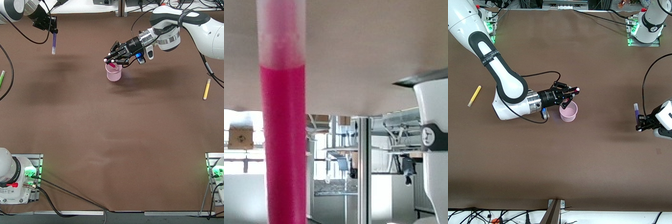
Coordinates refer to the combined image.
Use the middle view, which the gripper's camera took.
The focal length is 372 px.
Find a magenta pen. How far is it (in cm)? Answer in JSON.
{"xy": [284, 118], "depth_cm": 11.6}
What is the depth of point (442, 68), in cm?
66.7
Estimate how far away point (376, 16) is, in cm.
42.7
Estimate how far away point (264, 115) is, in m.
0.118
